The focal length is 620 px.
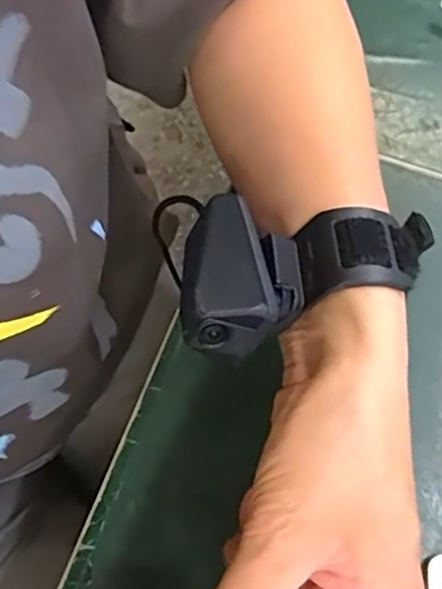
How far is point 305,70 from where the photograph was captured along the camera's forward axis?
0.281 m

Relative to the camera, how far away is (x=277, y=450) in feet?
0.650

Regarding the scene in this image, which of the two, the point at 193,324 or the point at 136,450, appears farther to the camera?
the point at 136,450

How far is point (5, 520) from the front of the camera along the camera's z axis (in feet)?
1.390

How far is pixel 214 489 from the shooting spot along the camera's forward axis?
281 millimetres

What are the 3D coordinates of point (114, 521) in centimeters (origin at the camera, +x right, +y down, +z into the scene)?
(-5.0, 10.7, 27.9)

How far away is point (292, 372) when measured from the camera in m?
0.232

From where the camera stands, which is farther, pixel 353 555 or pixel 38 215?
pixel 38 215

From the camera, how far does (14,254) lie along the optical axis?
0.867 feet

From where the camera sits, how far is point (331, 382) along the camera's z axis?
8.00 inches

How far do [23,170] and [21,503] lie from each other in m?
0.278

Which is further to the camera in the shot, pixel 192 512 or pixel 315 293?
pixel 192 512

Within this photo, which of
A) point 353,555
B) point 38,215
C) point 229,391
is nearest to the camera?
point 353,555

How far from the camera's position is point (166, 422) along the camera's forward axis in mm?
295

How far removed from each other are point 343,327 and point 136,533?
0.142m

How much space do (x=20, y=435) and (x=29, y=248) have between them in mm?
148

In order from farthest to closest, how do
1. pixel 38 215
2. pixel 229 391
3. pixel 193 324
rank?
pixel 229 391
pixel 38 215
pixel 193 324

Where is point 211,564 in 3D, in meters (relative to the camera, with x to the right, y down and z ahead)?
(-0.005, 0.123, 0.269)

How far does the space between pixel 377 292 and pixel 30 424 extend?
0.236 metres

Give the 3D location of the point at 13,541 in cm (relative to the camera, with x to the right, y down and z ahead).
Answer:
(-14.5, 17.3, 41.5)

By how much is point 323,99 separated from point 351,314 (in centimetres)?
10.7

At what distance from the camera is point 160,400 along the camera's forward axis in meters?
0.301
